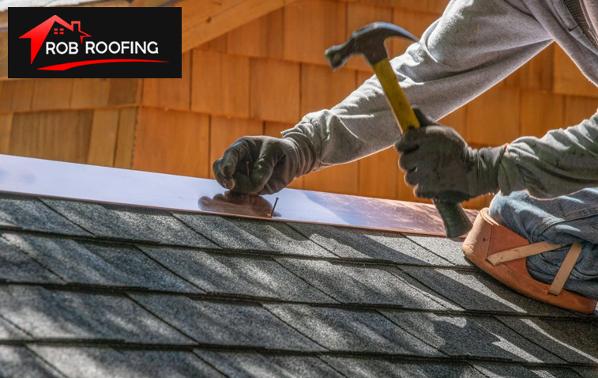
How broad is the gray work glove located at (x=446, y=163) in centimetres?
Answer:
10cm.
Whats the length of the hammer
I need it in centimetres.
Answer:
32cm.
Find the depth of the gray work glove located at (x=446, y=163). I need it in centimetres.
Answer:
157cm.
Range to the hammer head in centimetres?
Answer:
154cm.
